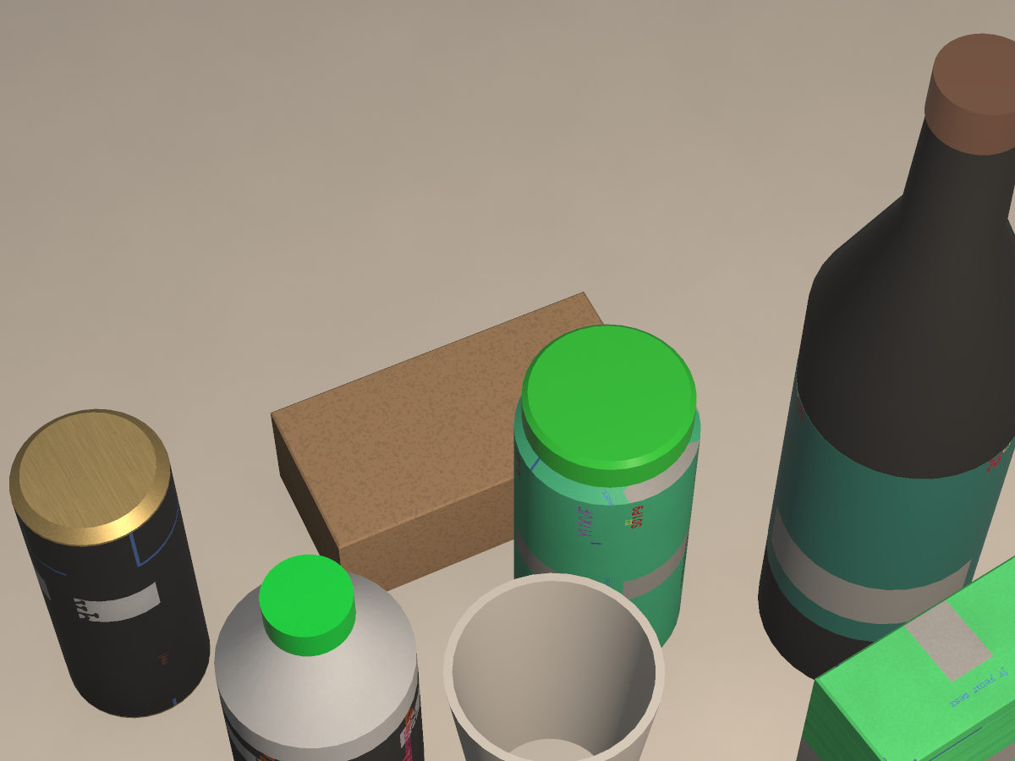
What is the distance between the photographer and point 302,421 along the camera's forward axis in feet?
2.94

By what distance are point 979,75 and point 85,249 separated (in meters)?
0.46

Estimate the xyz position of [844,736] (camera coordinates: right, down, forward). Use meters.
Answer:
(0.100, 0.105, 0.703)

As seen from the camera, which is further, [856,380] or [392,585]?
[392,585]

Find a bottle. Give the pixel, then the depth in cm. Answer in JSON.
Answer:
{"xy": [903, 385], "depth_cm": 72.7}

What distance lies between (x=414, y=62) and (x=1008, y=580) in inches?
17.37

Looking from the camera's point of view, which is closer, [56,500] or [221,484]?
[56,500]

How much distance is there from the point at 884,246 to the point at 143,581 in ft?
0.90

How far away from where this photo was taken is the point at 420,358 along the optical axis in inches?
35.98

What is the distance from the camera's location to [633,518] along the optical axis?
0.79m

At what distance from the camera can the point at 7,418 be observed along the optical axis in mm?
954

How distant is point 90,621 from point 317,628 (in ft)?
0.35

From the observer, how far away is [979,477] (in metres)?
0.77

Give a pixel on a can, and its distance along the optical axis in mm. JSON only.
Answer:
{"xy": [112, 560], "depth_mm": 782}

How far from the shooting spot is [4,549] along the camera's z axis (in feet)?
3.02

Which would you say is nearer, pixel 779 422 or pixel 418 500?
pixel 418 500

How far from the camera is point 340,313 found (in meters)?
0.98

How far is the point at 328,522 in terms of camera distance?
873 mm

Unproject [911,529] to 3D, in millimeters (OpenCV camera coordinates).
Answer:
(134, 49, 787)
